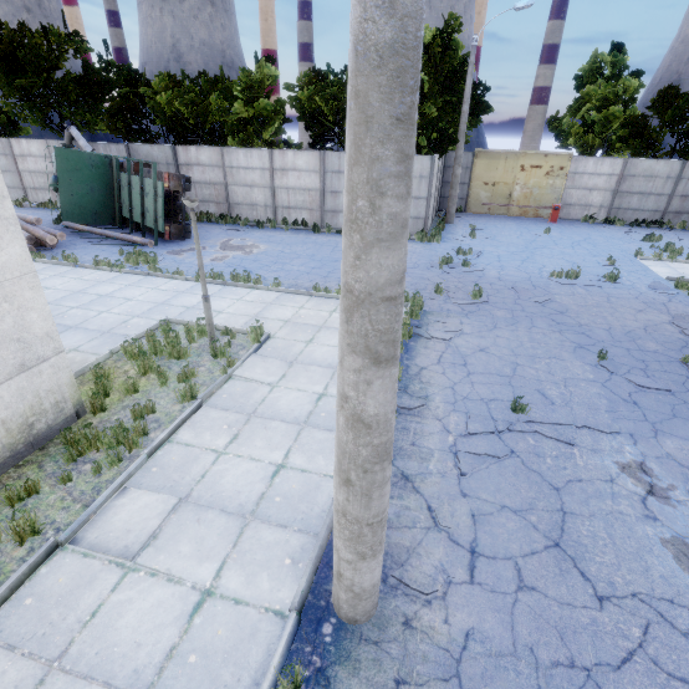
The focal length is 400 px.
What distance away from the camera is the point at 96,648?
12.9 ft

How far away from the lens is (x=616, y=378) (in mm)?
8541

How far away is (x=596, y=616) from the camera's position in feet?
13.9

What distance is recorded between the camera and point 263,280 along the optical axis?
1383cm

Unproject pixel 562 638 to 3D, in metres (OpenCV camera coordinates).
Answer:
(2.26, 3.04, 4.03)

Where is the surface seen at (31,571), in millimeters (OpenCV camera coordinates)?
(-3557, 2586, 4569)

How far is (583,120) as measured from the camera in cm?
3336

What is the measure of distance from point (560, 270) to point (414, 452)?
12.7 m

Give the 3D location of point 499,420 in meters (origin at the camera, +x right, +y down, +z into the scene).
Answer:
(2.80, 1.38, 7.12)

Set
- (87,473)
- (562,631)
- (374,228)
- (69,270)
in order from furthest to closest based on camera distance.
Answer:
(69,270) → (87,473) → (562,631) → (374,228)

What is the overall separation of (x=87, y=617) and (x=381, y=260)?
479 cm

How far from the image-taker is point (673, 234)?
21928 millimetres

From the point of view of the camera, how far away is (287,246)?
17970mm

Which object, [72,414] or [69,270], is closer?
[72,414]

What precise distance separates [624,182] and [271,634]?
1167 inches

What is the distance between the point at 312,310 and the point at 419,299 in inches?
125

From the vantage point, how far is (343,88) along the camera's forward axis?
2367 centimetres

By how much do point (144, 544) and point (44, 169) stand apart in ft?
94.7

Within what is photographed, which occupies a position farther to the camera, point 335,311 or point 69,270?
point 69,270

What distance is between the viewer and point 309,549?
16.0ft

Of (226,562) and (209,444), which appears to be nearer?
(226,562)

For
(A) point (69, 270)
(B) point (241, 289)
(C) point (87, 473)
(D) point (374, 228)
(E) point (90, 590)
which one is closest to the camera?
(D) point (374, 228)

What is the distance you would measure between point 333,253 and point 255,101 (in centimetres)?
1095
